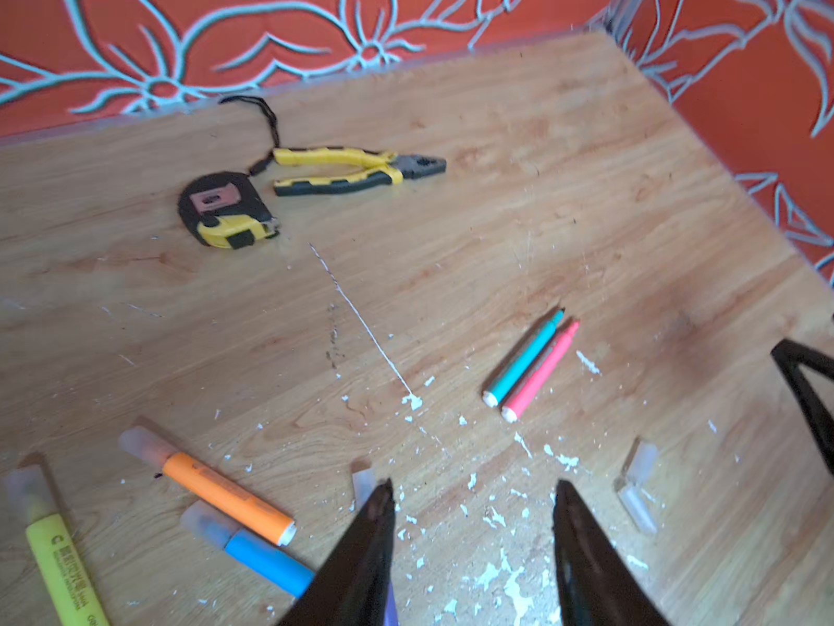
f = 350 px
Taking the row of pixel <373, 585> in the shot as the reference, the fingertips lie above it.
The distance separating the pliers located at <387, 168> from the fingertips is 13.4 inches.
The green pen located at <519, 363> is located 9.2 inches from the end effector's fingertips.
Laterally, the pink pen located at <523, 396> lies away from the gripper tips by 2.1 inches to the right.
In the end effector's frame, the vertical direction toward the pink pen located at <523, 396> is down.
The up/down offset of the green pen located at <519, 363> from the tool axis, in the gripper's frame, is 4.1 inches down.
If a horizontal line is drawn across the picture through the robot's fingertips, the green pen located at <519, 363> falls above it.
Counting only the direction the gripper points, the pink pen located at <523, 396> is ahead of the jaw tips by 7.2 inches.
